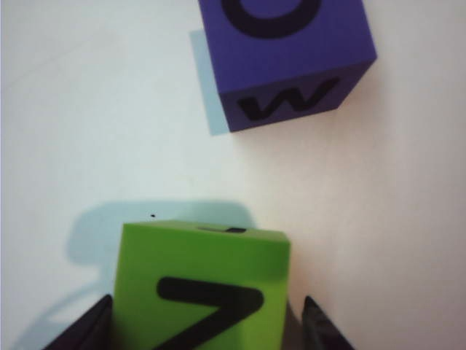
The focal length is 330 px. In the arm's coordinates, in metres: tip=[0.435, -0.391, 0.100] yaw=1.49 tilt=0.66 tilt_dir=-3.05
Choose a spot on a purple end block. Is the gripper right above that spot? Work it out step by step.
Purple end block: pixel (288, 57)
Where the gripper would land: (206, 308)
Gap right in the image ≈ 0.023 m
Gap up in the image ≈ 0.075 m
Image right, in the arm's axes = (cos(yaw), sin(yaw)) = (cos(1.49), sin(1.49)) = (0.081, 0.997)
Image up, in the arm's axes = (-sin(yaw), cos(yaw)) = (-0.997, 0.081)
Move = gap right × image right + gap up × image up = 0.023 × (0.081, 0.997) + 0.075 × (-0.997, 0.081) = (-0.073, 0.029) m
New position = tip + move = (0.435, -0.391) + (-0.073, 0.029) = (0.362, -0.362) m
Distance to move = √((-0.073)² + 0.029²) = 0.079 m
Lined up (within 0.02 m)? 0.079 ≥ 0.02, so no
